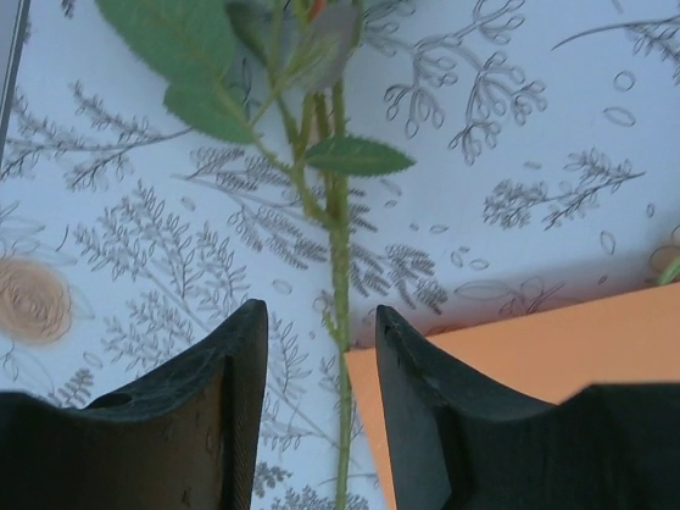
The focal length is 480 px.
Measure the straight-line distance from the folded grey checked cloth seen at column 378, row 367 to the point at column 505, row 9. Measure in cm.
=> not in the image
Which of the two, the point at column 190, row 503 or the point at column 235, row 447, is further from the camera?
=> the point at column 235, row 447
Where in the image do you see the printed cloth, and how far from the camera (in cm)?
=> column 516, row 203, 17.5 cm
Measure the straight-line distance from the point at column 83, row 160 to the point at column 6, row 249. Measure in cm.
=> about 5.2 cm
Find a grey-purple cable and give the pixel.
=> no grey-purple cable visible
